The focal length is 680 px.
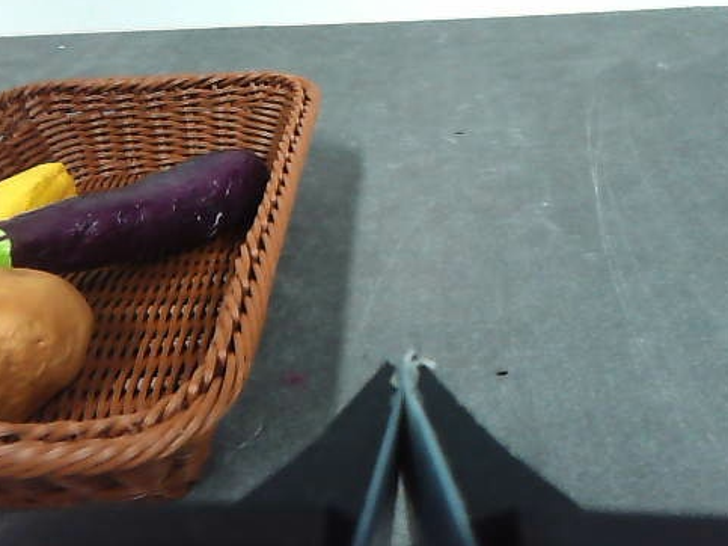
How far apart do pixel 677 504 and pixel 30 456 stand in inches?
8.06

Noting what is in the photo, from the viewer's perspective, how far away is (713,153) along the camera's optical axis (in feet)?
1.43

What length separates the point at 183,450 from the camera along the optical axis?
8.87 inches

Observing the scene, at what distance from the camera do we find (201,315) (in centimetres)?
31.9

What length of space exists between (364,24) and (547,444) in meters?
0.57

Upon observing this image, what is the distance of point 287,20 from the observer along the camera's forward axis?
2.356 feet

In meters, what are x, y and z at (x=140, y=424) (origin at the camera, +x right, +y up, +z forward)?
(-0.064, -0.043, 0.203)

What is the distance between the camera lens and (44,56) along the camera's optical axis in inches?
26.72

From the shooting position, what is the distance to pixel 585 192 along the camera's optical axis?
0.41 meters

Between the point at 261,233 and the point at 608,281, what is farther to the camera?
the point at 608,281

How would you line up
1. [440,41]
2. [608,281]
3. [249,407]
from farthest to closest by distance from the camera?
[440,41]
[608,281]
[249,407]

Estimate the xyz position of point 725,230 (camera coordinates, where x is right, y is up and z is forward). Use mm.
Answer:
(199, 24, 363)

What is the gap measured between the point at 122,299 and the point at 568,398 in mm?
208

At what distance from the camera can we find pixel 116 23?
72.6 centimetres

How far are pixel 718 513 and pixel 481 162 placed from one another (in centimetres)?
27.2

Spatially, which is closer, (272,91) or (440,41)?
(272,91)

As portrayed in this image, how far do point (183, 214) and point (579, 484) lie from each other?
21.0 cm

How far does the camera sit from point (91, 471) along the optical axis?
196mm

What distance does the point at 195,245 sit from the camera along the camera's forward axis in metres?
0.35

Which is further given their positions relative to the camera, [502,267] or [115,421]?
[502,267]

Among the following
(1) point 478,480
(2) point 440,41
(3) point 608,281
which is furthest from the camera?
(2) point 440,41

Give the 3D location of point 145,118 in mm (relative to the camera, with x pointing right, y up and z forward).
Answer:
(-133, 95, 423)

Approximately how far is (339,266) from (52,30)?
54.7cm
